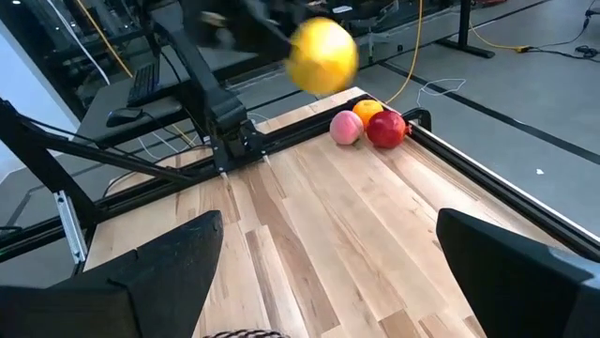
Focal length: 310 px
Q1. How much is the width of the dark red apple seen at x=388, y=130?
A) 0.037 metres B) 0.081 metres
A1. B

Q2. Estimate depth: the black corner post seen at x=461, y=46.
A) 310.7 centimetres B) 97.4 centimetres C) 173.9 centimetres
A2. A

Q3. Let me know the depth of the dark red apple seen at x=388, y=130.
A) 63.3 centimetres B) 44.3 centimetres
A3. A

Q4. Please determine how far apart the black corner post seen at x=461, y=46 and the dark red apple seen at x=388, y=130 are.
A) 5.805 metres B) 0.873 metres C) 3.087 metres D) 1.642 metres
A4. C

